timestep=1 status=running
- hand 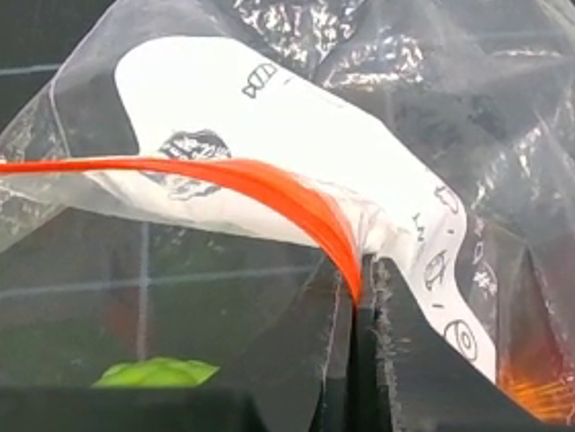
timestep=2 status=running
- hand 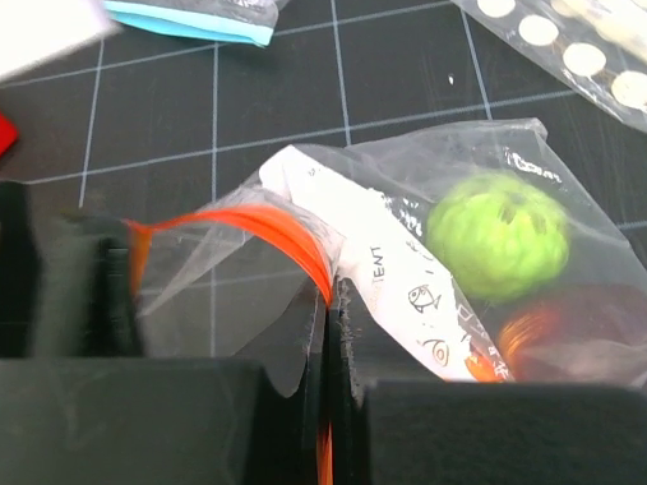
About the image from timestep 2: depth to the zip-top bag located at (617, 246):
11.9 in
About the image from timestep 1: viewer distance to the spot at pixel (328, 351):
3.9 in
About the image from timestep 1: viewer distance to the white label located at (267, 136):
6.5 in
